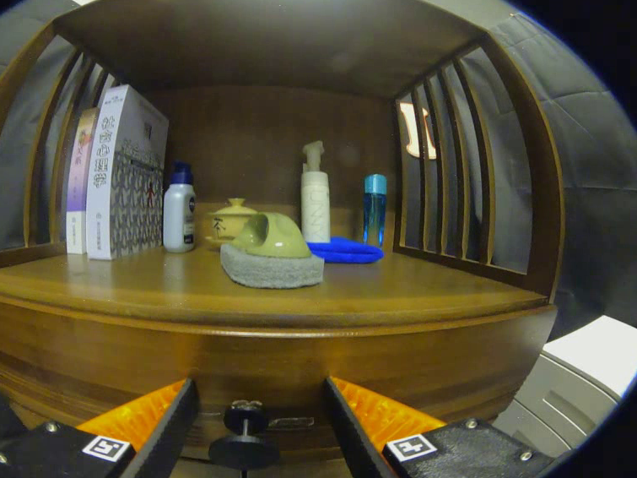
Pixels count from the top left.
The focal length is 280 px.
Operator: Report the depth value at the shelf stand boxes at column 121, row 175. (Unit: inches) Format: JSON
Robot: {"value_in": 10.1}
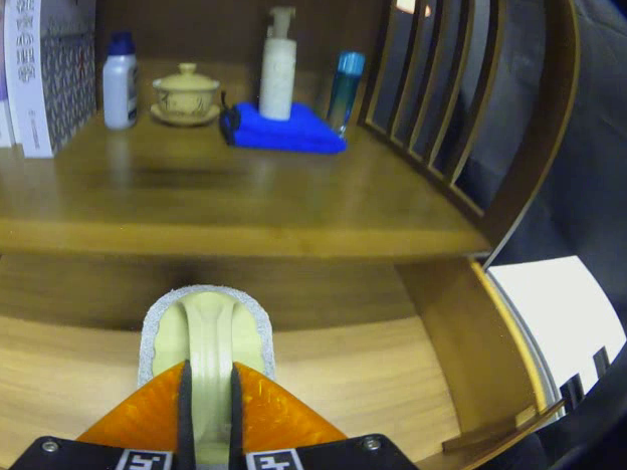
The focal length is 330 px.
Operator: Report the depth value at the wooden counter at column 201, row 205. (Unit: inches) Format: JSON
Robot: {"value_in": 9.5}
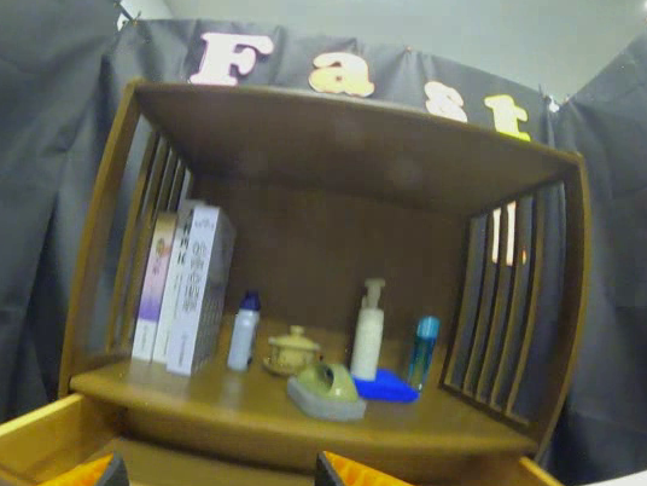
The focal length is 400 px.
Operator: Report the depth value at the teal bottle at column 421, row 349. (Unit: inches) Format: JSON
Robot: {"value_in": 23.8}
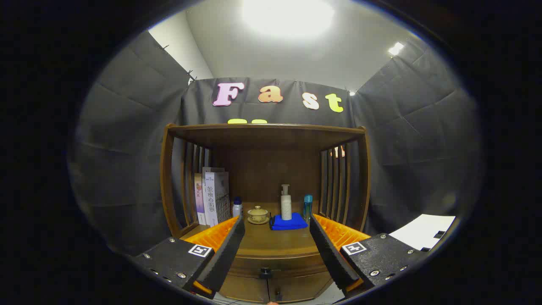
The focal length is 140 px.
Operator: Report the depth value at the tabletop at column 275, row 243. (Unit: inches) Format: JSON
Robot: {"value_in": 13.8}
